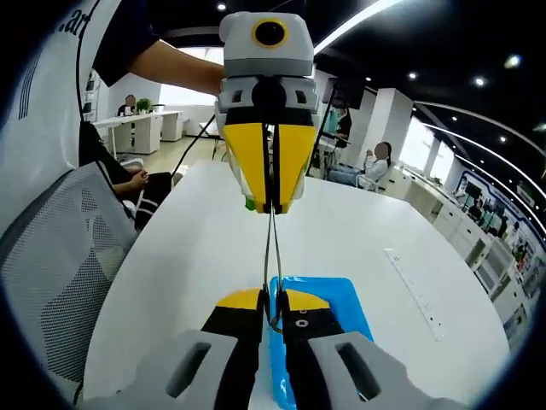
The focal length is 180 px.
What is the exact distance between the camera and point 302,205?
0.53 metres

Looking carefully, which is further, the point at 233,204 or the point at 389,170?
the point at 389,170

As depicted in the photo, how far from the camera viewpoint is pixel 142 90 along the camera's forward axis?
2.83 m

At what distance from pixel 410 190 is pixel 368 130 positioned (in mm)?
2082

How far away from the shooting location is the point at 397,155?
135.95 inches

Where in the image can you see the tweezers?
[271,248]

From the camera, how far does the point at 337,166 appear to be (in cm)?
237.1

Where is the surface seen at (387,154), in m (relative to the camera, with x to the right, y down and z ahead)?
(1.372, -0.663, 1.811)

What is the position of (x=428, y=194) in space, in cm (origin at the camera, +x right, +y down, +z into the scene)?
(263.2, -24.6, 224.2)

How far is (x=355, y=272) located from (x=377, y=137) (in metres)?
4.08

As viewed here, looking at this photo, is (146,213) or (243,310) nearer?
(243,310)

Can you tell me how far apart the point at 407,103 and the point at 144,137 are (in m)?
5.47

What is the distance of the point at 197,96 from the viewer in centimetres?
337.1

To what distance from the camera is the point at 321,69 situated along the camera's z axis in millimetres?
3180

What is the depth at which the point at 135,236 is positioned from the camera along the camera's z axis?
26.5 centimetres

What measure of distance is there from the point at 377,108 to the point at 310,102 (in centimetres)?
452.7

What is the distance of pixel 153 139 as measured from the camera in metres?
2.56

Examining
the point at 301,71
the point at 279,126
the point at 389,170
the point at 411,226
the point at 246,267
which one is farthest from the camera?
the point at 389,170
